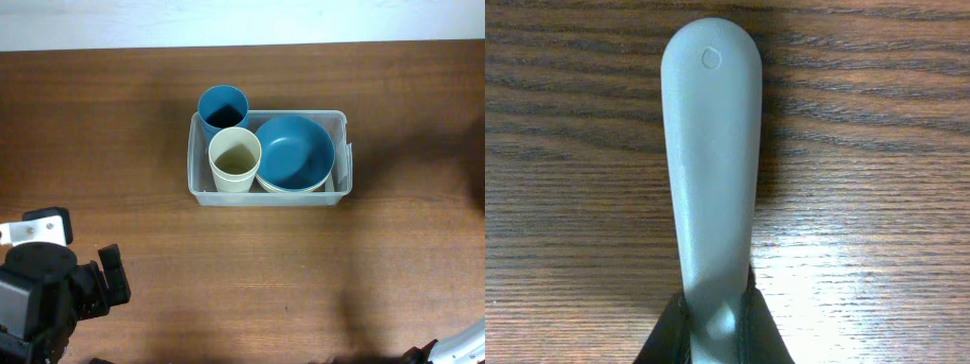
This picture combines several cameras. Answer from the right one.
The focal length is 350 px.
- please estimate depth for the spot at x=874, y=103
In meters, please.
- Around 0.086 meters.
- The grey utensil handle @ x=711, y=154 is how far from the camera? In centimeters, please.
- Around 7.3 centimeters.
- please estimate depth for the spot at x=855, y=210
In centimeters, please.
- Around 9.3 centimeters.
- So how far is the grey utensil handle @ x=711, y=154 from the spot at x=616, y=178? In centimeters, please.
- Around 2.9 centimeters.
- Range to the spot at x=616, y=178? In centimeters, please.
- Around 8.6 centimeters.
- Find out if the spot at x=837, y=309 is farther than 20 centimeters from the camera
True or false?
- False.
